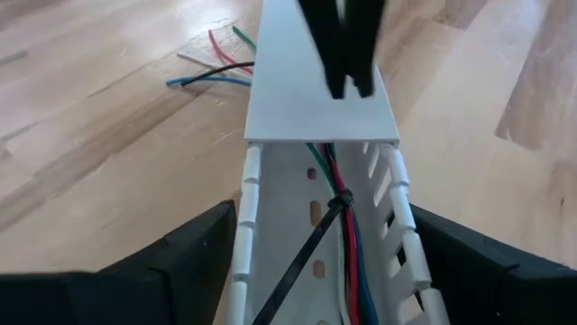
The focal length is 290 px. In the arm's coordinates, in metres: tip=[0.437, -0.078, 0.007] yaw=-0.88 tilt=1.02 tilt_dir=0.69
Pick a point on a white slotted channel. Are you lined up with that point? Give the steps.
White slotted channel: at (287, 227)
Going straight down, the gripper lands at: (315, 232)
Error right in the picture ≈ -0.012 m
Error up in the picture ≈ 0.003 m
Picture right, in the arm's axes = (cos(yaw), sin(yaw)) = (cos(-0.88), sin(-0.88)) = (0.637, -0.771)
Picture up, in the arm's axes = (-sin(yaw), cos(yaw)) = (0.771, 0.637)
Move = error right × picture right + error up × picture up = -0.012 × (0.637, -0.771) + 0.003 × (0.771, 0.637) = (-0.005, 0.011) m
New position = tip + move = (0.437, -0.078) + (-0.005, 0.011) = (0.432, -0.067) m
Distance to move = √((-0.005)² + 0.011²) = 0.012 m
Lined up (within 0.02 m)? 0.012 < 0.02, so yes
